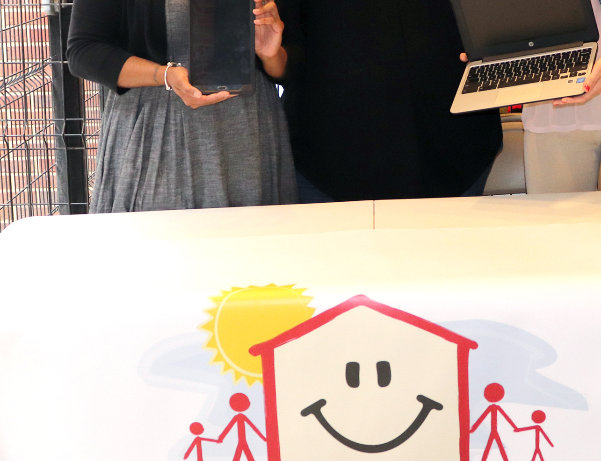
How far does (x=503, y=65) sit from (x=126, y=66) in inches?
30.4

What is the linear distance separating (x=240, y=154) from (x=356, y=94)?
0.29 metres

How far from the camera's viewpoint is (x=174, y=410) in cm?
168

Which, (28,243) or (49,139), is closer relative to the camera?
(28,243)

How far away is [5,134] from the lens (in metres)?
3.29

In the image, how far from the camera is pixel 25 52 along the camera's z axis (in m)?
3.52

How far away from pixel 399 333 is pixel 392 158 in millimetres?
755

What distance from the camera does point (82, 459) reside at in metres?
1.71

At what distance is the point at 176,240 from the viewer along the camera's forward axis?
1.93 meters

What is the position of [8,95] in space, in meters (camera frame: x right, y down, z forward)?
(-0.97, -0.45, 3.51)

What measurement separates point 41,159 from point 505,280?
245 centimetres

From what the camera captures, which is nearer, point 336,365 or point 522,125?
point 336,365

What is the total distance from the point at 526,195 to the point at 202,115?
0.71 metres

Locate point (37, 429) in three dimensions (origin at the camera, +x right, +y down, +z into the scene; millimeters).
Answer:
(-415, 314, 1710)

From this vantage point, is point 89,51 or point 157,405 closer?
point 157,405

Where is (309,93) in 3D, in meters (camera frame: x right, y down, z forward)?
(0.02, -0.31, 2.35)

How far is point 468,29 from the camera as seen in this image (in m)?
2.13

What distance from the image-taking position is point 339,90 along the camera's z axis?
2299mm

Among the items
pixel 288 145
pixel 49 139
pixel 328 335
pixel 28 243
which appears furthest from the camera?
pixel 49 139

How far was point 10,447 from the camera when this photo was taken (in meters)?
1.72

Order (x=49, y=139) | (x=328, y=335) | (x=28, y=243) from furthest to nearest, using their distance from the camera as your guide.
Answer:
(x=49, y=139)
(x=28, y=243)
(x=328, y=335)

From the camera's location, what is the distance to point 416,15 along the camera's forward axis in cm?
225

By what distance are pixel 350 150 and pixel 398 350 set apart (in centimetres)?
78
